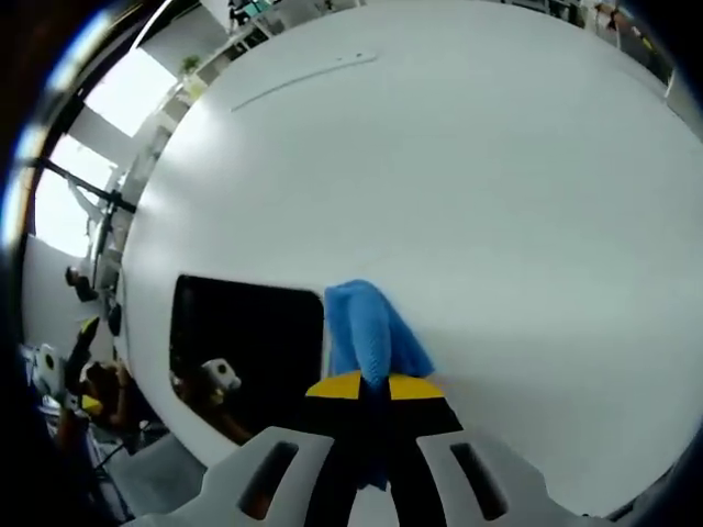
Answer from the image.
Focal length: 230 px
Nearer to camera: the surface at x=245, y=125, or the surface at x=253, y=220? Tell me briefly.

Going with the surface at x=253, y=220.

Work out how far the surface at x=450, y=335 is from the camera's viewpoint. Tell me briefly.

Roughly 13.2cm from the viewpoint.

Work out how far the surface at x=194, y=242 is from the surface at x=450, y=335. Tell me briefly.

30.0cm

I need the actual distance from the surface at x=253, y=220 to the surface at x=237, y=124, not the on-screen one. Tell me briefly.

I'd say 23.2cm.

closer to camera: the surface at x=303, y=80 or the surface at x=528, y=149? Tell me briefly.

The surface at x=528, y=149, it seems.

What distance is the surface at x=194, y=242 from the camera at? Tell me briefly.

Its depth is about 24.0cm.

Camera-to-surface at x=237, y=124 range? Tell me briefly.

29.0cm from the camera.

